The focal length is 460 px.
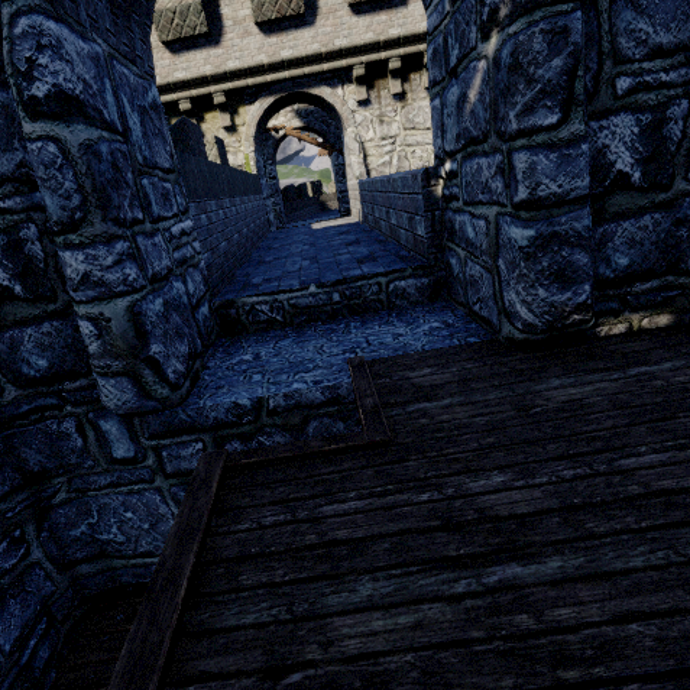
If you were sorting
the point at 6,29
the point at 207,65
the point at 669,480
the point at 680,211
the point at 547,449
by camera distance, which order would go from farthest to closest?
1. the point at 207,65
2. the point at 680,211
3. the point at 6,29
4. the point at 547,449
5. the point at 669,480

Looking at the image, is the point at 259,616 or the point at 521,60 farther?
the point at 521,60

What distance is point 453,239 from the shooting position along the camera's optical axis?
5062 millimetres

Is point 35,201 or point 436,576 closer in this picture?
point 436,576

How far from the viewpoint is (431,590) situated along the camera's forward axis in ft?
5.76

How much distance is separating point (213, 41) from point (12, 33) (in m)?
12.0

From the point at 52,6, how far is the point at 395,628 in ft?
12.8

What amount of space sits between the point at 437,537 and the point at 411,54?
1456 cm

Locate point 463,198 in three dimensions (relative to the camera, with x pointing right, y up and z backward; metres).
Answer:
(1.10, 1.36, -4.54)

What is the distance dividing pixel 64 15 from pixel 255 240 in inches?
307

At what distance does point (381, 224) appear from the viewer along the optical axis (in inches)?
350

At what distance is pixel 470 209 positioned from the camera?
14.4 ft

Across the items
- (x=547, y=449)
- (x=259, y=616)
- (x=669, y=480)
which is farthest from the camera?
(x=547, y=449)

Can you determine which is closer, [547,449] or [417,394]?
[547,449]

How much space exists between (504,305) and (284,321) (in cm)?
267

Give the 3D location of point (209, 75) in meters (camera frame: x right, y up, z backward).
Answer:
(-3.79, 7.36, -13.09)

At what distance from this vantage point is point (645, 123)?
3.46m

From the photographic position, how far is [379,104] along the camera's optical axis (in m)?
14.1

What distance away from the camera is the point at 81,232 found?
122 inches

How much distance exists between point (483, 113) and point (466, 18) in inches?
30.1

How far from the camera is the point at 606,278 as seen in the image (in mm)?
3784

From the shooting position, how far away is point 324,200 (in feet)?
106

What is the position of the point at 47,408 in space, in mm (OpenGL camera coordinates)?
(-2529, -545, -3745)
